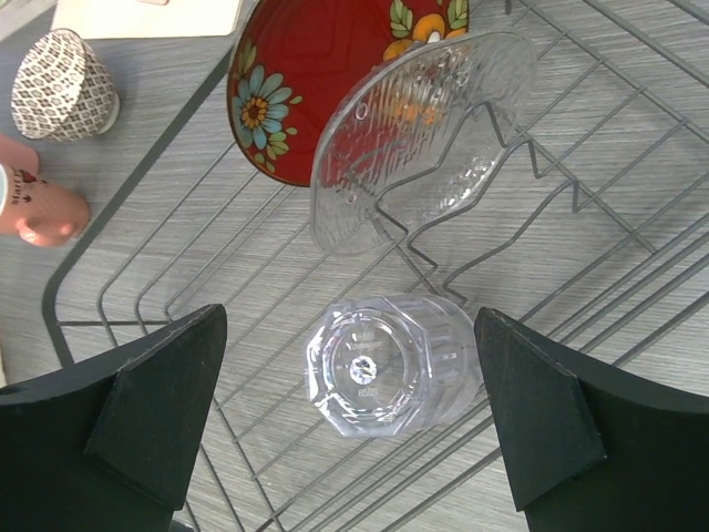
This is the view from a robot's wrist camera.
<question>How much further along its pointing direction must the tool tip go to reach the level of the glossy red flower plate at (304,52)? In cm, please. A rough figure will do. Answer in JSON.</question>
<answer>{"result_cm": 16}</answer>
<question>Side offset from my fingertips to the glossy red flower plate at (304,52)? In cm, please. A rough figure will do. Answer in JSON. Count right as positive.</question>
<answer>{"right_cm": -3}</answer>
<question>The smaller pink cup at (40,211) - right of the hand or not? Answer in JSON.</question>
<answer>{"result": false}</answer>
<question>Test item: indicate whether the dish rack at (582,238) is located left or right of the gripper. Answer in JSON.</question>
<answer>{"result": "right"}</answer>
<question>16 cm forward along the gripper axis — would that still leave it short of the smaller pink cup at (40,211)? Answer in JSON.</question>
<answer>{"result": true}</answer>
